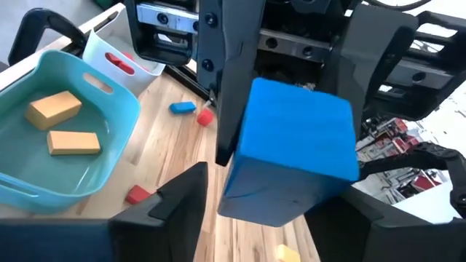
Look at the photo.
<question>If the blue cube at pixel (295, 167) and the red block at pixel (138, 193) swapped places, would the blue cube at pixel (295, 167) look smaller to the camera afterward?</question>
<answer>Yes</answer>
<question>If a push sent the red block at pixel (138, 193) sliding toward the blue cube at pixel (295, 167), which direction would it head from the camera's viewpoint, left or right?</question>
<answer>Right</answer>
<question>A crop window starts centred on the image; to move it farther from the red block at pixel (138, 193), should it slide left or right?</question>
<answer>Right</answer>
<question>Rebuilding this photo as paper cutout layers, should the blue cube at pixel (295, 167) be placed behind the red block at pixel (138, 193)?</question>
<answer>No</answer>
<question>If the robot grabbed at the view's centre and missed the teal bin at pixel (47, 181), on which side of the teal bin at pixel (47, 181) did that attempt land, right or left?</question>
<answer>Right</answer>
